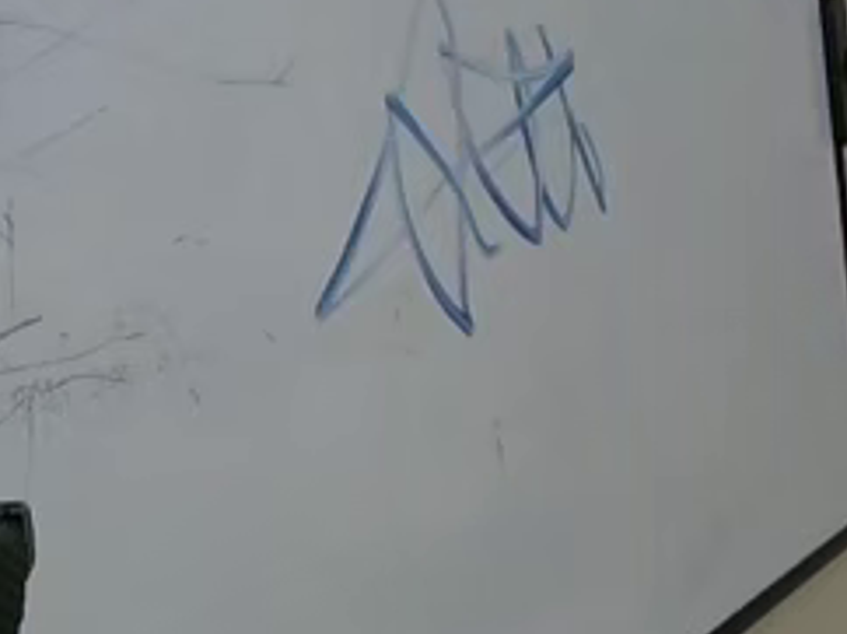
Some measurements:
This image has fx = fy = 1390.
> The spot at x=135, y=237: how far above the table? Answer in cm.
Approximately 9.7 cm.
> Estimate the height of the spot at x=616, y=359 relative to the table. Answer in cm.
Approximately 6.1 cm.
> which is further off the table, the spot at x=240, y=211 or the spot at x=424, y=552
The spot at x=240, y=211.
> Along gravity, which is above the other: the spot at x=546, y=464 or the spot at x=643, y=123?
The spot at x=643, y=123.
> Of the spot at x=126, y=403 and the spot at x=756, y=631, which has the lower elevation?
The spot at x=756, y=631.
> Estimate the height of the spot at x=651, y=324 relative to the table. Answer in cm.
Approximately 6.4 cm.
